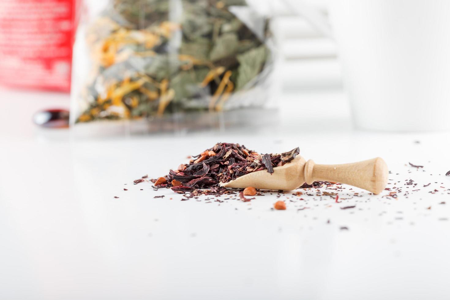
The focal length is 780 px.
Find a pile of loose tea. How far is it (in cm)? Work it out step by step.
Location: (220, 168)
Edge pixels: (154, 183), (298, 149)
Apparent size = √((298 - 154)² + (183 - 149)²) = 148 px
True size ≈ 7.4 cm
Depth = focal length × true size / apparent size = 780 × 7.4 / 148 = 39.0 cm
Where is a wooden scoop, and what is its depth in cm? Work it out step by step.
Location: (314, 172)
Edge pixels: (220, 183), (387, 171)
Apparent size = √((387 - 220)² + (183 - 171)²) = 167 px
True size ≈ 7.9 cm
Depth = focal length × true size / apparent size = 780 × 7.9 / 167 = 36.9 cm
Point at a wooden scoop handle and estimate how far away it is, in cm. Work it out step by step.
Location: (351, 173)
Edge pixels: (304, 171), (387, 175)
Apparent size = √((387 - 304)² + (175 - 171)²) = 83 px
True size ≈ 3.8 cm
Depth = focal length × true size / apparent size = 780 × 3.8 / 83 = 35.7 cm
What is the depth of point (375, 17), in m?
0.50
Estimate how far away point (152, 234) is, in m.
0.33
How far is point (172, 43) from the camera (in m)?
0.53
